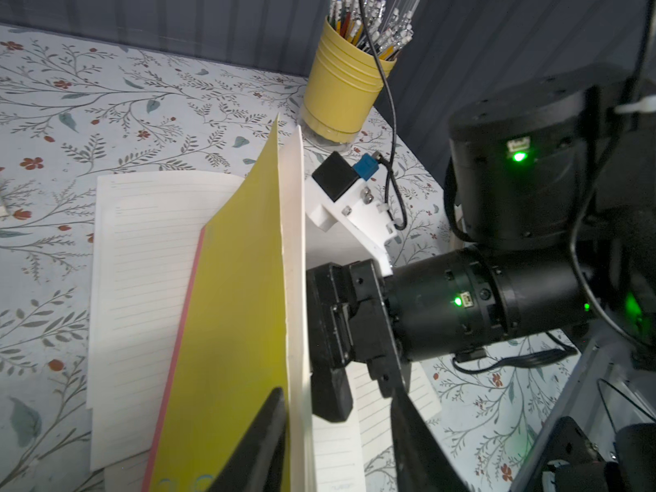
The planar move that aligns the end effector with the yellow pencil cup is 1 centimeter right and 10 centimeters up.
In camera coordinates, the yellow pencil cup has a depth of 40 centimeters.
